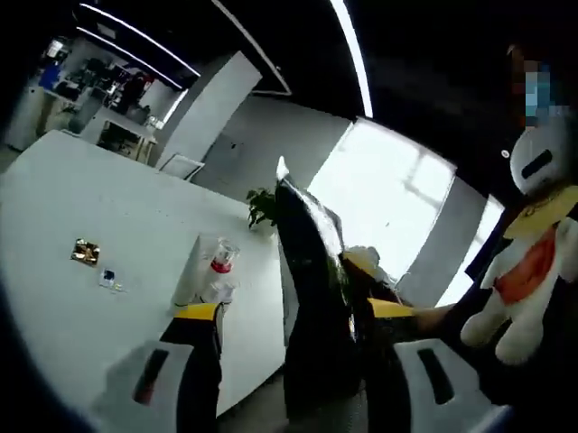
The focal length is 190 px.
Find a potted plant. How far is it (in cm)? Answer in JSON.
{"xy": [262, 200], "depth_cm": 111.2}
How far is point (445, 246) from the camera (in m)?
1.838
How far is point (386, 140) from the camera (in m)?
2.484
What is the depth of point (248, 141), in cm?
332.1
